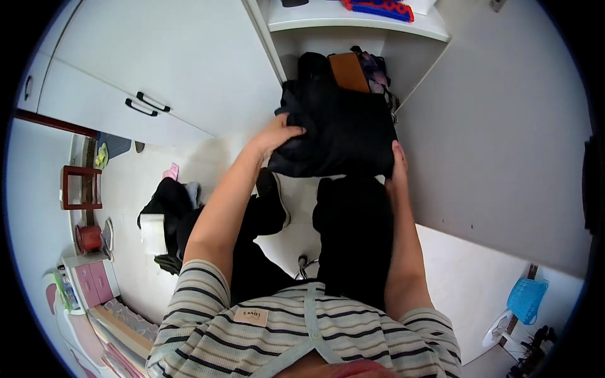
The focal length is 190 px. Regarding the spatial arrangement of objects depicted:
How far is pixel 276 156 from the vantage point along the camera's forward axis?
0.381 metres

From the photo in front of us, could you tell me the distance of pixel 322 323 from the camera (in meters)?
0.202

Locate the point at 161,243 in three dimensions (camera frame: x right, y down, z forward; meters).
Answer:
(-0.392, 0.162, 0.410)

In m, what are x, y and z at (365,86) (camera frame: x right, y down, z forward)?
(0.212, -0.339, 0.577)

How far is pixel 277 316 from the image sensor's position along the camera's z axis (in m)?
0.210

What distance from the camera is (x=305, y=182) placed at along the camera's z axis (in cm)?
116.8

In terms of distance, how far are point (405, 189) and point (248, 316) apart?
38.8 cm

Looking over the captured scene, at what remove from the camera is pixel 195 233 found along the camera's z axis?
279 millimetres

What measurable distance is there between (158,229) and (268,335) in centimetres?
42.9

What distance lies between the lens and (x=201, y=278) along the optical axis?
0.709 feet

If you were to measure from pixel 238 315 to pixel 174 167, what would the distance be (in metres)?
0.900

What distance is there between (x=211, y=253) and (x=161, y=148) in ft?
2.977

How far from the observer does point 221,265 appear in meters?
0.275

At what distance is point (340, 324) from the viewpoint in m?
0.195

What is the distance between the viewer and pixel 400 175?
395 millimetres

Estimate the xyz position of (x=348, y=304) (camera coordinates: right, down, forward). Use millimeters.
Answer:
(64, 169, 231)
